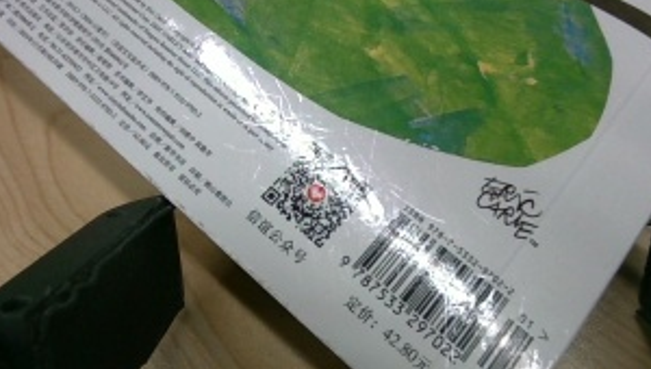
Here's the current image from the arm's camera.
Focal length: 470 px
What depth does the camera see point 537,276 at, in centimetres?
~7.0 cm.

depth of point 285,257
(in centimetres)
~7.5 cm.

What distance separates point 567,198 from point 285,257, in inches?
~1.8 in.

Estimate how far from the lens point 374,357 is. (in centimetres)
~7.0 cm.

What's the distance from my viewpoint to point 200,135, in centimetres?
~8.4 cm.

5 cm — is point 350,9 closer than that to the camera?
No.

